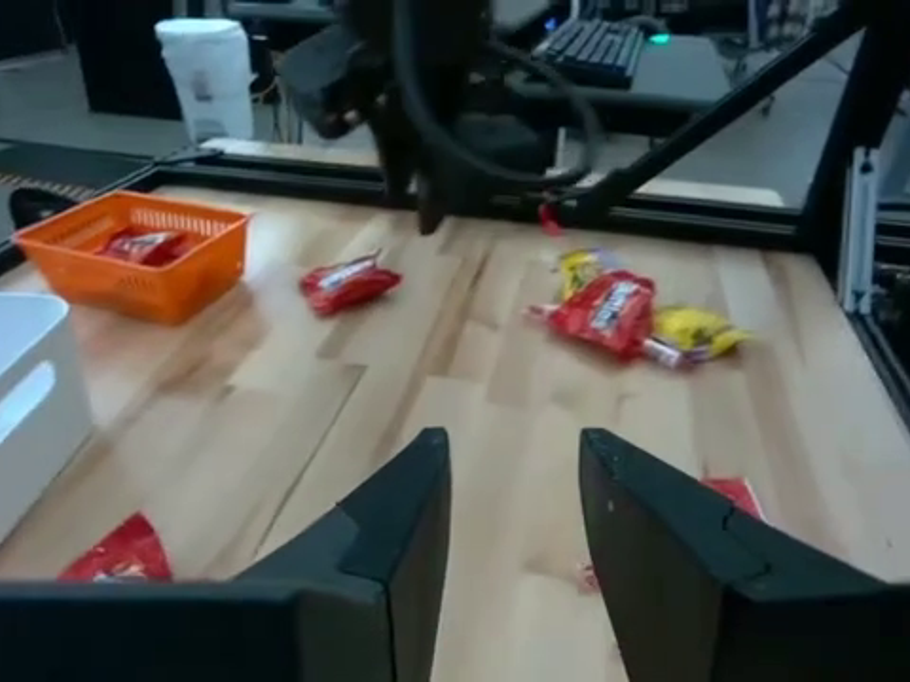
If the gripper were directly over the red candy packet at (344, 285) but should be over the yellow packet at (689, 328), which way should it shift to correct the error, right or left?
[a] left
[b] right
b
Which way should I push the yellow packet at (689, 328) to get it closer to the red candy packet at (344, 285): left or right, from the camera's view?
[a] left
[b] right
a
